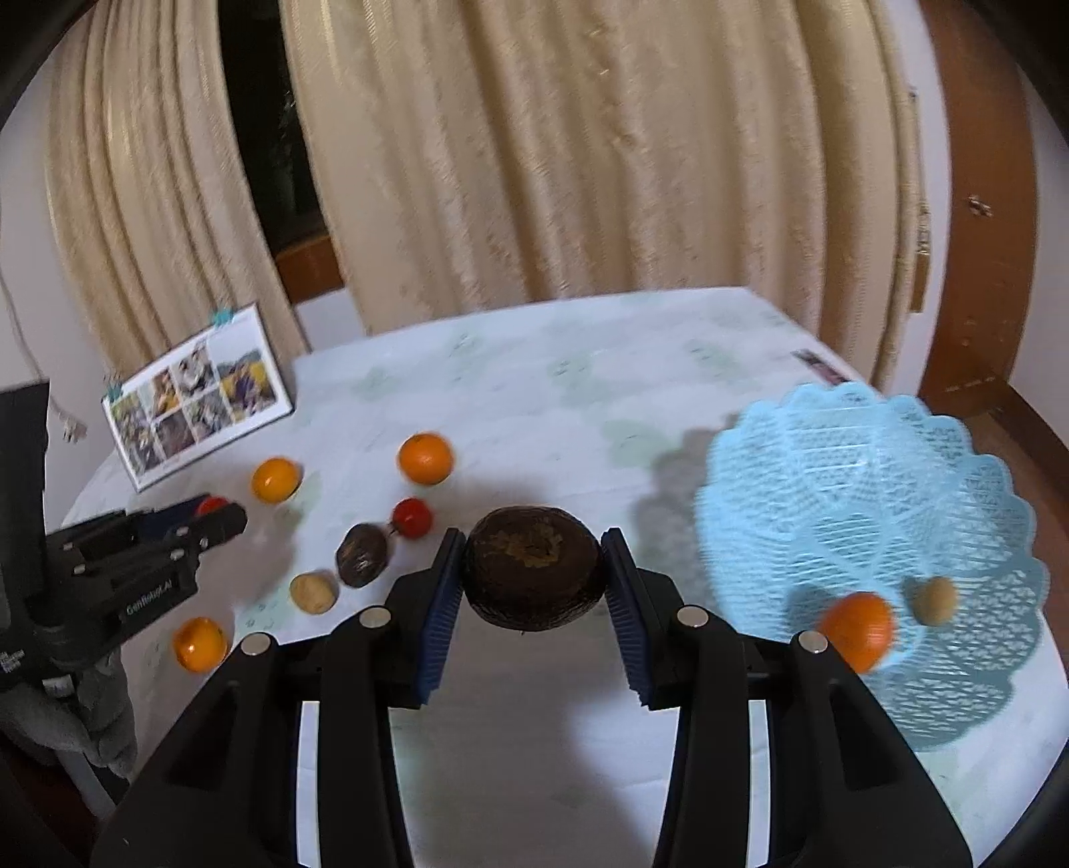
Prompt: Does a 2 cm opening suffice to grasp the large dark brown fruit across its width? (Y/N)
Response: N.

Prompt: How distant is the large dark brown fruit at [533, 576] from the light blue basket at [869, 495] in centimeters? Number only.
Response: 22.7

